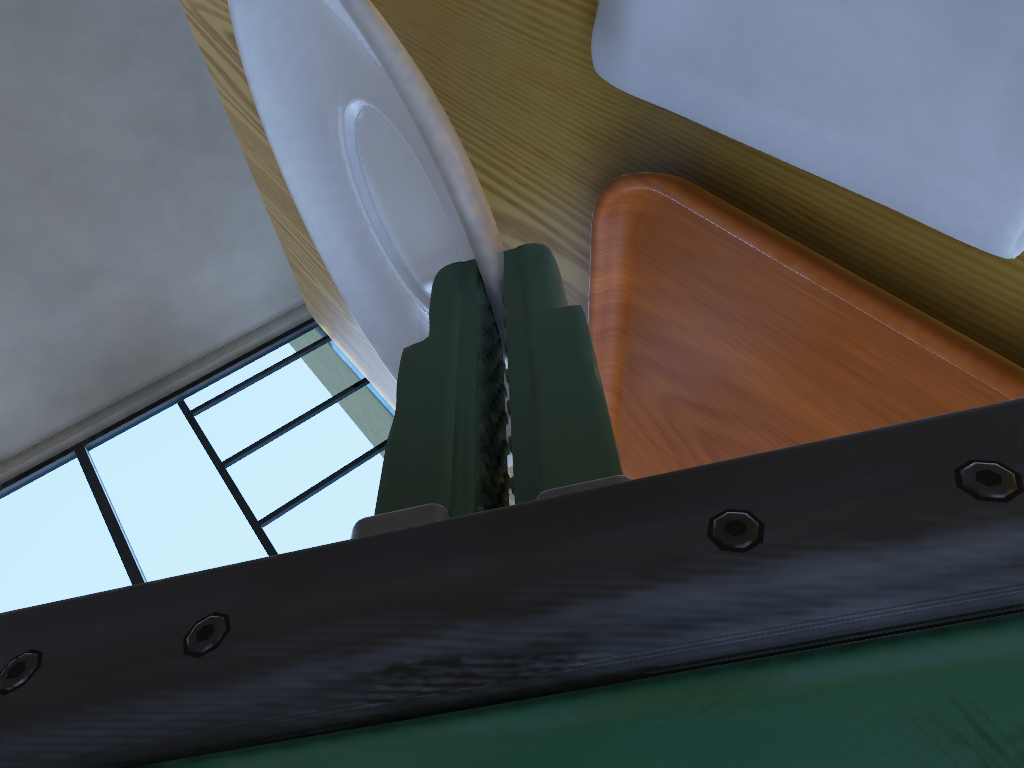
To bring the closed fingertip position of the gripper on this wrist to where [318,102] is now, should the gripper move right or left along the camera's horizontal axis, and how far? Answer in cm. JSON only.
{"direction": "left", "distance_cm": 5.9}

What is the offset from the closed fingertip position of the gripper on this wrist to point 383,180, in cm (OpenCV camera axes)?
(-3.7, -4.2, 5.7)

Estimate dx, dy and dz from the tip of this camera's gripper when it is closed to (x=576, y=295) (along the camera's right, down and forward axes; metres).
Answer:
(0.029, -0.016, 0.129)

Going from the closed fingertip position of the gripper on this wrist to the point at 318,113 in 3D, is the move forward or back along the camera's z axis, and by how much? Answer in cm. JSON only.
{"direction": "forward", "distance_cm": 6.9}

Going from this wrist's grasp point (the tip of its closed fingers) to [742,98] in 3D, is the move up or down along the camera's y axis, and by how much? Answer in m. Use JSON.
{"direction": "up", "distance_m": 0.046}

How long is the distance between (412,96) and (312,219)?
149mm

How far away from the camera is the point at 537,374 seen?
4.16 inches

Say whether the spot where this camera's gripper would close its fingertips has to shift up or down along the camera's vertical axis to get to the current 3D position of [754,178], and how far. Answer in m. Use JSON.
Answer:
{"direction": "up", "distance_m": 0.033}

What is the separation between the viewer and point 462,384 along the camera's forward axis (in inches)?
4.33

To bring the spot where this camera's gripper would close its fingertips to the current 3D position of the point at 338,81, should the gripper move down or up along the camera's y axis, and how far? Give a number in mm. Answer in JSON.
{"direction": "up", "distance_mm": 65}

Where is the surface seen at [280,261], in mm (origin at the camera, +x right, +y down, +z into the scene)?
(-1317, -697, 3867)

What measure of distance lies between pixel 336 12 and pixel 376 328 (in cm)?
12.5

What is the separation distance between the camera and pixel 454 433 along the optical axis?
0.101 metres

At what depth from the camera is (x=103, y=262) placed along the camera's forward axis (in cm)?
325.9

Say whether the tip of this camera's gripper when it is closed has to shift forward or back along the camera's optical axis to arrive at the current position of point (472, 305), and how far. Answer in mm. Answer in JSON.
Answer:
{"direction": "back", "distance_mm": 22}

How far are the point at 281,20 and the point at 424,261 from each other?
0.078 meters

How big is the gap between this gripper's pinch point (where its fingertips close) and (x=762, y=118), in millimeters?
72

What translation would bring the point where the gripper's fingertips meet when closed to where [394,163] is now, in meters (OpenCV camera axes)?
(-0.031, -0.042, 0.041)

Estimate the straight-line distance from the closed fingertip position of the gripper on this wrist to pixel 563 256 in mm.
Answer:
127

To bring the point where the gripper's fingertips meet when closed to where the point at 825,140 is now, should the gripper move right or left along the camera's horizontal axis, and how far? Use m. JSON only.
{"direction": "right", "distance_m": 0.070}
